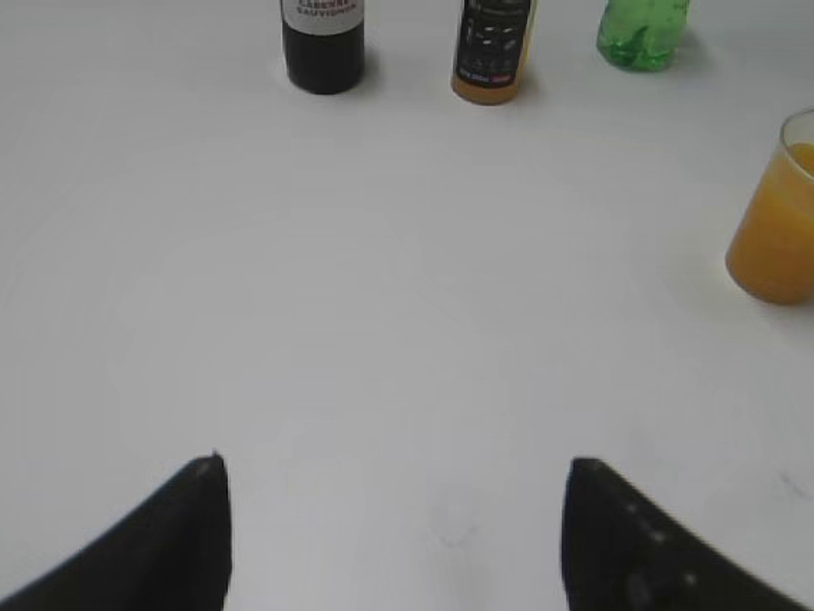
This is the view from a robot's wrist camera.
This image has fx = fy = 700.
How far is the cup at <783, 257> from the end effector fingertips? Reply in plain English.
The cup at <783, 257> is located 0.353 meters from the end effector's fingertips.

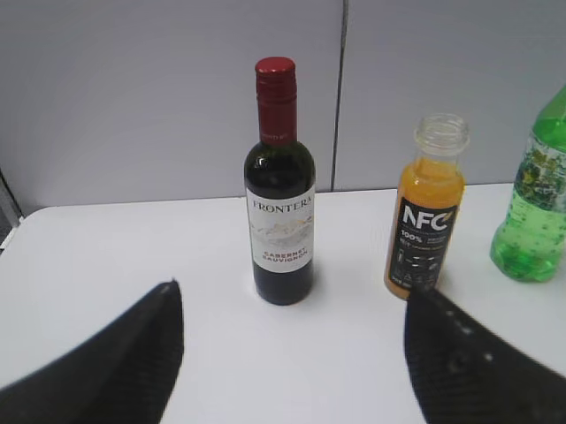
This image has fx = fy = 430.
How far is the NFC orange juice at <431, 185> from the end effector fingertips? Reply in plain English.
The NFC orange juice at <431, 185> is located 0.269 meters from the end effector's fingertips.

